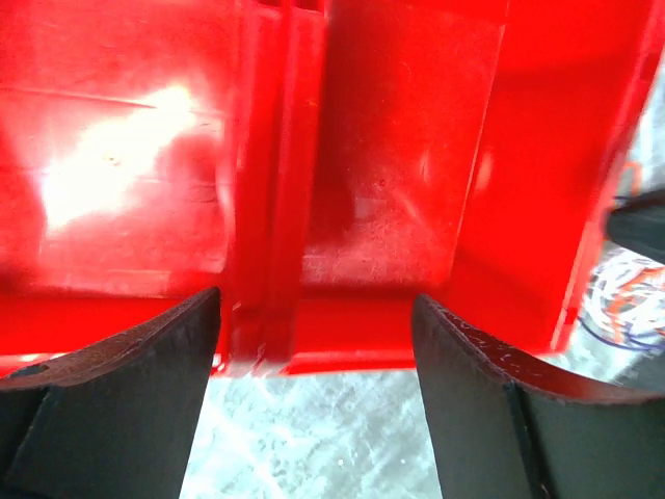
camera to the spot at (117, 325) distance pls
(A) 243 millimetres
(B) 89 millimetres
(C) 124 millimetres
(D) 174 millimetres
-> D
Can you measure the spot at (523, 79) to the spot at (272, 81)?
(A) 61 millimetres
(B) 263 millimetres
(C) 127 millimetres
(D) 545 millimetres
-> C
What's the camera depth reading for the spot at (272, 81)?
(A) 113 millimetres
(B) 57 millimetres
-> A
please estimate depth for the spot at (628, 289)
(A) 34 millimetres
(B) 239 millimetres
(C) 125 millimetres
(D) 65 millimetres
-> B
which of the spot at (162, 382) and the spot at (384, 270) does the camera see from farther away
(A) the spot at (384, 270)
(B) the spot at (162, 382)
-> A
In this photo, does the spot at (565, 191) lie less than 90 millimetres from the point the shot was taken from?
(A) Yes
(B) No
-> B
